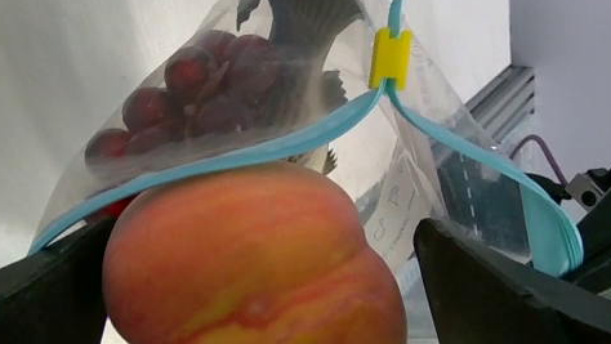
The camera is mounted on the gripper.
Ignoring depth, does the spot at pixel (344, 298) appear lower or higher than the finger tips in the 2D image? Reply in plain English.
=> In the 2D image, the spot at pixel (344, 298) appears lower than the finger tips.
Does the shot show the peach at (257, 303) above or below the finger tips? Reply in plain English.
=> In the shot, the peach at (257, 303) is below the finger tips.
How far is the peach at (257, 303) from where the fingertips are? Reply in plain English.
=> Straight-line range from the fingertips to the peach at (257, 303): 1.8 inches.
